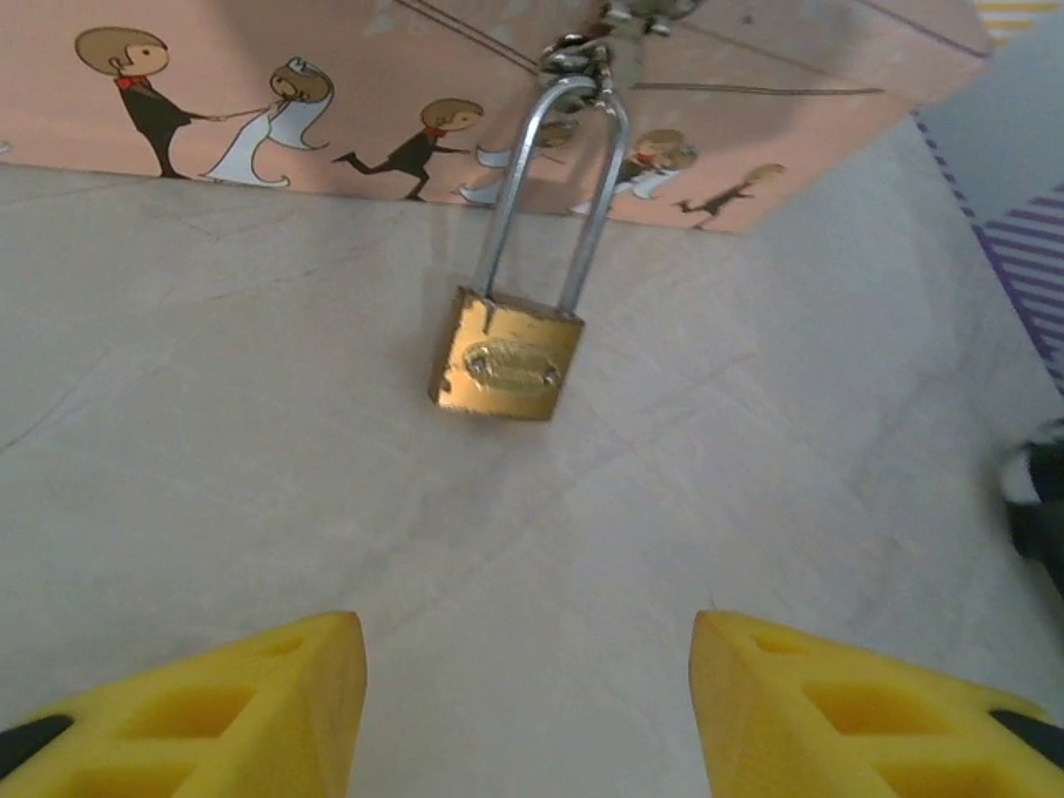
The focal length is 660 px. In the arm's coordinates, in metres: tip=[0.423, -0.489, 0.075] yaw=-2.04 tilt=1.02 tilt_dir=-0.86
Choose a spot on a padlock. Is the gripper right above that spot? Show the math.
Padlock: pixel (507, 348)
Spot straight below the gripper: (406, 669)
Offset right in the picture ≈ 0.009 m
Offset up in the picture ≈ 0.063 m
Picture right, in the arm's axes = (cos(yaw), sin(yaw)) = (cos(-2.04), sin(-2.04)) = (-0.452, -0.892)
Picture up, in the arm's axes = (-sin(yaw), cos(yaw)) = (0.892, -0.452)
Move = offset right × picture right + offset up × picture up = 0.009 × (-0.452, -0.892) + 0.063 × (0.892, -0.452) = (0.052, -0.037) m
Goal = tip + move = (0.423, -0.489) + (0.052, -0.037) = (0.475, -0.526) m
Distance to move = √(0.052² + (-0.037)²) = 0.064 m
Lined up (within 0.02 m)? 0.064 ≥ 0.02, so no
